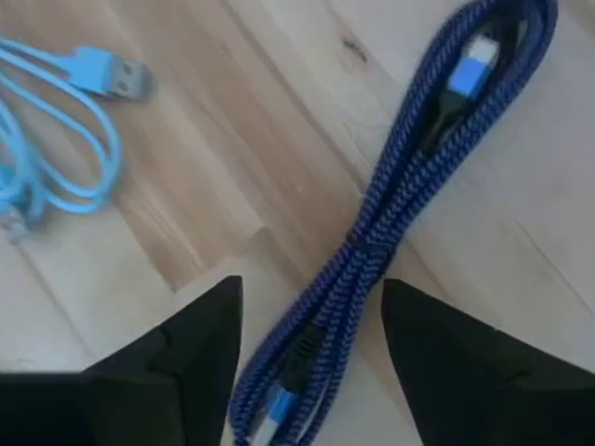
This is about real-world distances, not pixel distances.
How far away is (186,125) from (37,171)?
0.062 m

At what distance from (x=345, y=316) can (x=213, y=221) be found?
0.056 m

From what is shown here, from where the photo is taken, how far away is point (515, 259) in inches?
4.91

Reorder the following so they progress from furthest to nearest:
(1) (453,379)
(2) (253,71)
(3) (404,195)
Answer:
1. (2) (253,71)
2. (3) (404,195)
3. (1) (453,379)

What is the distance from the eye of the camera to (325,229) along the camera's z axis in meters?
0.135

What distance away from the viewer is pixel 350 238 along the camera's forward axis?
12.3 centimetres

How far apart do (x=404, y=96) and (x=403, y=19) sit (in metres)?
0.025

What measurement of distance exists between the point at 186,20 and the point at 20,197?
9.0 centimetres

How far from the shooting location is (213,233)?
142 millimetres

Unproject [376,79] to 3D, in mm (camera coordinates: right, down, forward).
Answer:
(25, -46, 131)

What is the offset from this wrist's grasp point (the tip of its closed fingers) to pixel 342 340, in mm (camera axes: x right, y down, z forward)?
(9, 17, 14)

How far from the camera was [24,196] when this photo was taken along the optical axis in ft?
0.481

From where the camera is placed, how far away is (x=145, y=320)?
0.148m

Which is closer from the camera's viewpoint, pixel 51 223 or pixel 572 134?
pixel 572 134

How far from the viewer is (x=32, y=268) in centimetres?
15.7

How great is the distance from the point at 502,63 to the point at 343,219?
0.065 metres

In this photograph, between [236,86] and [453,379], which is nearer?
[453,379]

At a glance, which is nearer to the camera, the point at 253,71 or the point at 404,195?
the point at 404,195

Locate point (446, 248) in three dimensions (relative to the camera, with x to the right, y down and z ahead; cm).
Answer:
(4.6, 0.8, 12.8)

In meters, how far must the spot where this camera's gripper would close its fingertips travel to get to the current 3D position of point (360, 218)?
0.027

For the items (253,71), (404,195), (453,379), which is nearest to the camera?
(453,379)

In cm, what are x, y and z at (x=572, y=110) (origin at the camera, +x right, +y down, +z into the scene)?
(8.0, -3.3, 12.1)

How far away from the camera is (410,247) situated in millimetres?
130

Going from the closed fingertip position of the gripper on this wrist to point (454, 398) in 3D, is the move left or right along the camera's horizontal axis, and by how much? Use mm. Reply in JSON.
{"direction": "right", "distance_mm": 23}

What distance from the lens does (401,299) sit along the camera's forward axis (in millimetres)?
94

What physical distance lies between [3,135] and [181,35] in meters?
0.077

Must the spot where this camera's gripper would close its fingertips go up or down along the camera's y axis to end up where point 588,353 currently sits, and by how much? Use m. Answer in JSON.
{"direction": "down", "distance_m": 0.020}
